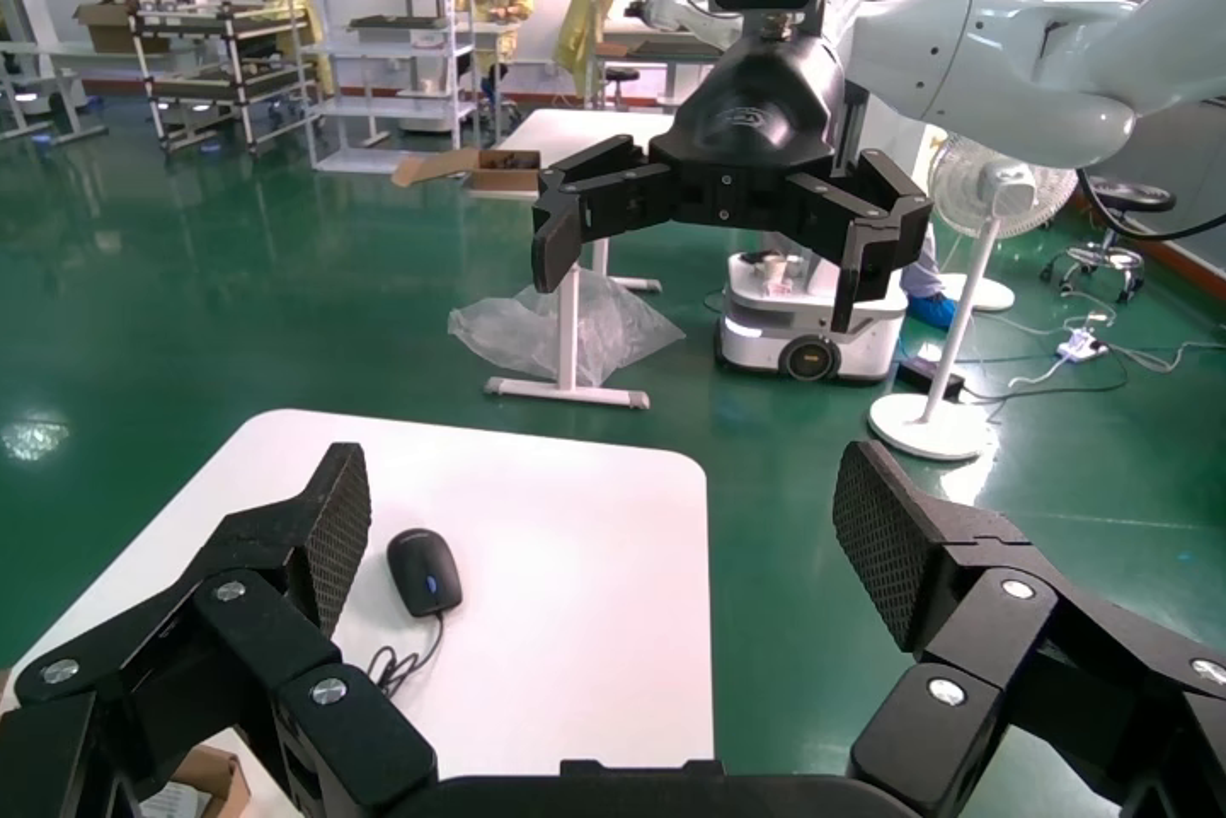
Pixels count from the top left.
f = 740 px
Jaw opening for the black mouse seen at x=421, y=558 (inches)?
About 2.2 inches.

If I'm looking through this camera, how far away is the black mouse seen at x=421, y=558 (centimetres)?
About 65.9 centimetres from the camera.

